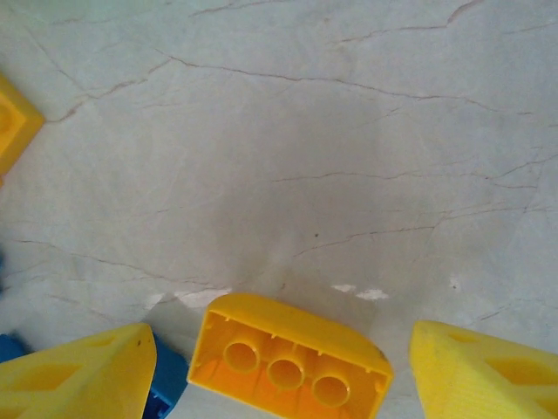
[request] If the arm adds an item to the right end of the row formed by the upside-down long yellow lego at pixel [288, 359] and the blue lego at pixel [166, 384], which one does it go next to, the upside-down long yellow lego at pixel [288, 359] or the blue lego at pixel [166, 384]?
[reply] The upside-down long yellow lego
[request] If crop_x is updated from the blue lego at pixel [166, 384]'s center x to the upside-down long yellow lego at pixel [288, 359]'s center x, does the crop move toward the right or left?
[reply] Right
